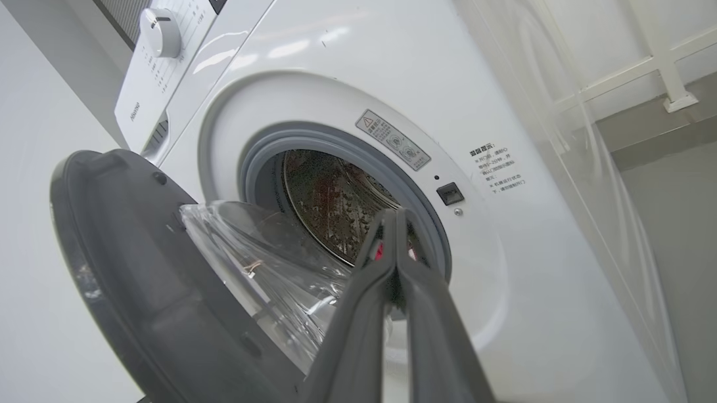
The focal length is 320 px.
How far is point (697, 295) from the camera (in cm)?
52.4
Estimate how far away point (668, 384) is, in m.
0.328
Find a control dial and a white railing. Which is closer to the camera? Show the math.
Control dial: pixel (160, 33), depth ~ 34.8 cm
White railing: pixel (662, 54), depth ~ 81.2 cm
Compare the depths: 34.8 < 81.2
Closer: control dial
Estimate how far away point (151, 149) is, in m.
0.515
